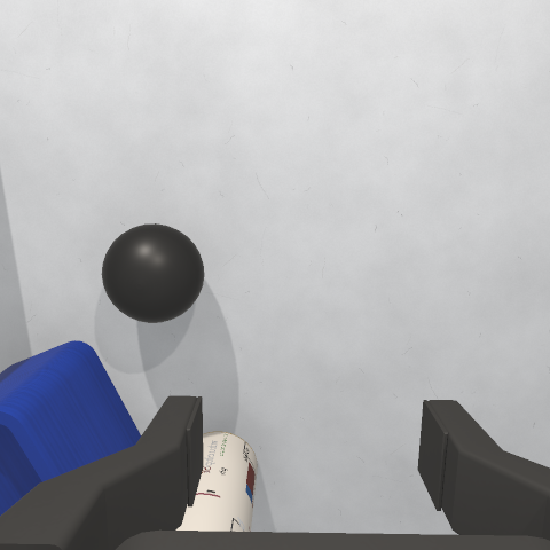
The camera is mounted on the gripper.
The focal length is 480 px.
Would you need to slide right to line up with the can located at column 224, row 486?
No.
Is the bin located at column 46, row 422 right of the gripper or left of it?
Left.
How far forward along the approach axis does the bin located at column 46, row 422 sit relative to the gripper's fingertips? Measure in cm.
About 10.0 centimetres.
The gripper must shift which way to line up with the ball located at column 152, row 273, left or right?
Left.
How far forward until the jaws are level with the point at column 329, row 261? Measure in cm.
About 16.8 centimetres.
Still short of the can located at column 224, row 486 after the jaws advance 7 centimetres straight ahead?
Yes.
